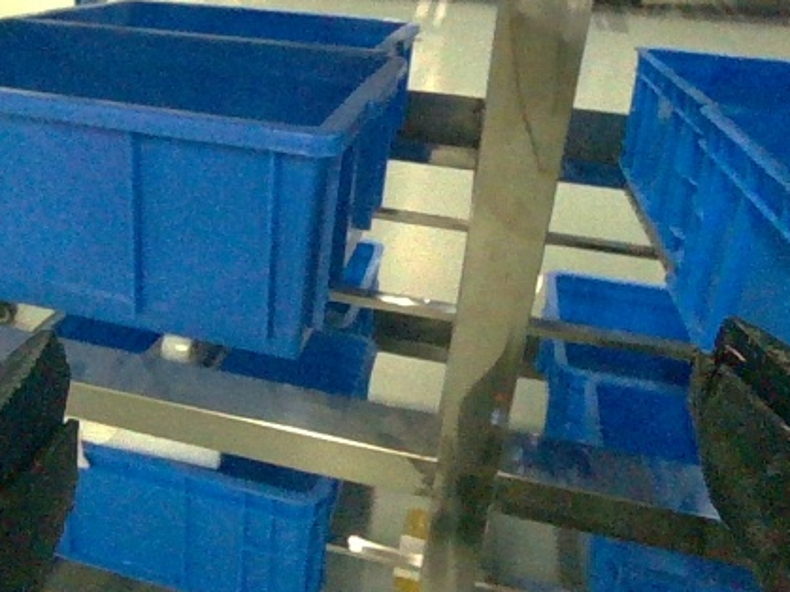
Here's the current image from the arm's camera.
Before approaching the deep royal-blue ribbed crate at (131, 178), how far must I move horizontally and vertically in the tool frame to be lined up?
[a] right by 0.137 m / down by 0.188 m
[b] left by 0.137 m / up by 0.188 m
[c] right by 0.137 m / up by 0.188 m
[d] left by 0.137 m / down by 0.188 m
[d]
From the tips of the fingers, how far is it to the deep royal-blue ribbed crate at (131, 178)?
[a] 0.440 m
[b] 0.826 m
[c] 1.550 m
[a]
